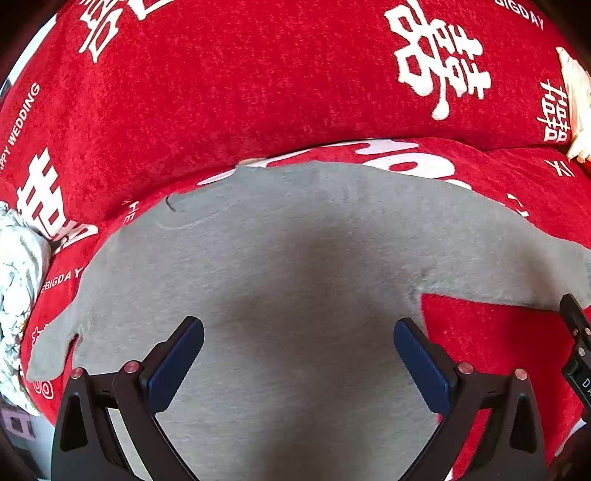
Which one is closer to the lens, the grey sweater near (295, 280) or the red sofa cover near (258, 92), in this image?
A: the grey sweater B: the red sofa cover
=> A: the grey sweater
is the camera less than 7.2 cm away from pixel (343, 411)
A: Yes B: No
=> B: No
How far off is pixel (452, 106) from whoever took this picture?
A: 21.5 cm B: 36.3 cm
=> A: 21.5 cm
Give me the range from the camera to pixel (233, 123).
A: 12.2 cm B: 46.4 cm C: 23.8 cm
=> C: 23.8 cm
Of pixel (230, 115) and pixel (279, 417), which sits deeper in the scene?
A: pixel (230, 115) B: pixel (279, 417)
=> A: pixel (230, 115)
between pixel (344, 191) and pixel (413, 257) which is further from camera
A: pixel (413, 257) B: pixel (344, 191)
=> B: pixel (344, 191)
